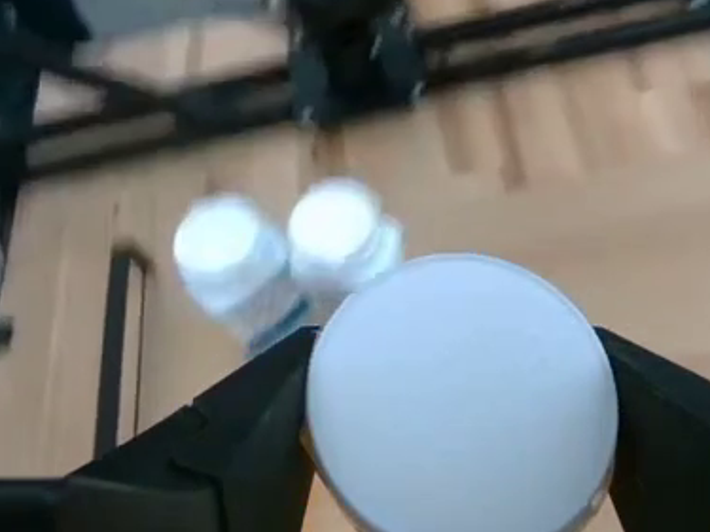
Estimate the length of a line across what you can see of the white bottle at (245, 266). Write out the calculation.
Physical size ≈ 5.0 cm
Endpoints: (203, 309), (281, 231)
Size in pixels = √((281 − 203)² + (309 − 231)²) = 110 px
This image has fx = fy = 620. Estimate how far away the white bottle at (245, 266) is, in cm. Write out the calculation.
Depth = focal length × physical size ÷ size in pixels = 620 × 5.0 ÷ 110 = 28.2 cm
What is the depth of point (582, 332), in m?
0.091
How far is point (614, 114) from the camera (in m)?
0.556
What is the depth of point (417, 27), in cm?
62.4
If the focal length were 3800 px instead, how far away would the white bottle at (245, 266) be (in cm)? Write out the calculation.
Depth = focal length × physical size ÷ size in pixels = 3800 × 5.0 ÷ 110 = 172.7 cm
